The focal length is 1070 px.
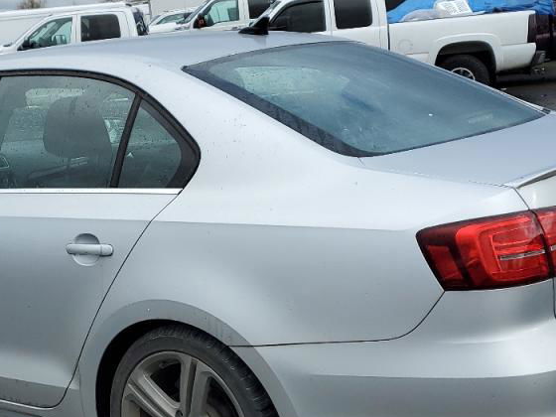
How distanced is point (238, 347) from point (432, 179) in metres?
0.73

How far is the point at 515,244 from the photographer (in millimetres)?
2859

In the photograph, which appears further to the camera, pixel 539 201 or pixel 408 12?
pixel 408 12

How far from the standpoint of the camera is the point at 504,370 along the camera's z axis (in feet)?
9.22

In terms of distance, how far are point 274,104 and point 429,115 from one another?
60cm

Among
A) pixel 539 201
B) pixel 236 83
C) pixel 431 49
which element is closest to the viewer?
pixel 539 201

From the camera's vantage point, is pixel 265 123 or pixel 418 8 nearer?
pixel 265 123

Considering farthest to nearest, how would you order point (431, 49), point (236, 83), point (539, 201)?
point (431, 49) → point (236, 83) → point (539, 201)

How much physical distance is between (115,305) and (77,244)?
27 cm

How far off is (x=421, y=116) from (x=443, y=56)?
1427 cm

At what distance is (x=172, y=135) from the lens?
3497mm

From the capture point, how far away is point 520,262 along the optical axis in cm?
286

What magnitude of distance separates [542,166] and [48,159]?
173 centimetres

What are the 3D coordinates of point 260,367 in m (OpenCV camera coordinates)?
(-0.05, 0.47, 3.10)

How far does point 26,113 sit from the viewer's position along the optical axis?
3.97 metres

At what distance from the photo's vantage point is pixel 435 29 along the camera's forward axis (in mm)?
17619

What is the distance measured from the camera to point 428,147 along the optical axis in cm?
343

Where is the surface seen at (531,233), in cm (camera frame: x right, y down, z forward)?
(67, 7, 288)

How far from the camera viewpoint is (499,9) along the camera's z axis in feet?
59.2

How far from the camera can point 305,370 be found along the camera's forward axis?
119 inches

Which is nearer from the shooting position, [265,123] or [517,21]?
[265,123]

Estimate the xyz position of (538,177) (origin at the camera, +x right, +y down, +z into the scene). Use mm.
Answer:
(706, -81, 2996)

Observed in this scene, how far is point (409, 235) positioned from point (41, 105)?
1667mm
